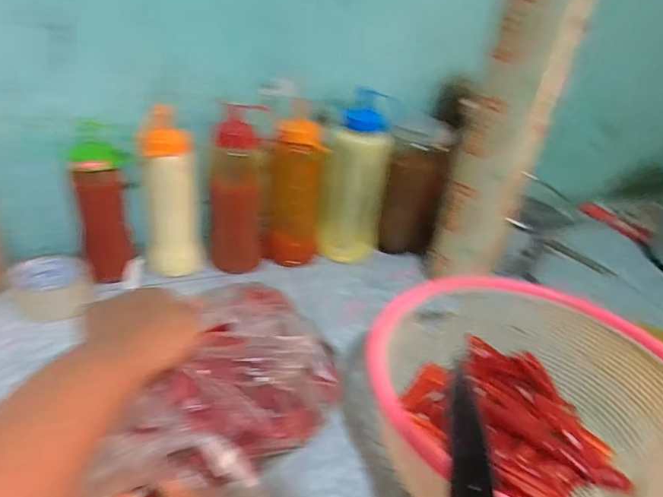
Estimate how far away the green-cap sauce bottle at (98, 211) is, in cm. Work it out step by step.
Edges: (91, 121), (108, 283)
Physical size ~ 20.9 cm
Size in the image = sqrt((108 - 91)**2 + (283 - 121)**2) = 163 px
Focal length ~ 460 px
Depth = focal length * physical size / size in the image = 460 * 20.9 / 163 = 59.0 cm
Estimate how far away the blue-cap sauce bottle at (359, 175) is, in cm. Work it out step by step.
Edges: (367, 88), (341, 263)
Physical size ~ 26.7 cm
Size in the image = sqrt((367 - 341)**2 + (263 - 88)**2) = 177 px
Depth = focal length * physical size / size in the image = 460 * 26.7 / 177 = 69.4 cm
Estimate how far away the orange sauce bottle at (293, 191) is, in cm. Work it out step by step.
Edges: (301, 116), (288, 267)
Physical size ~ 22.4 cm
Size in the image = sqrt((301 - 288)**2 + (267 - 116)**2) = 152 px
Depth = focal length * physical size / size in the image = 460 * 22.4 / 152 = 67.8 cm
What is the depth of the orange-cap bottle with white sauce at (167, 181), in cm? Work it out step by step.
Edges: (165, 104), (176, 276)
Physical size ~ 22.9 cm
Size in the image = sqrt((176 - 165)**2 + (276 - 104)**2) = 172 px
Depth = focal length * physical size / size in the image = 460 * 22.9 / 172 = 61.2 cm
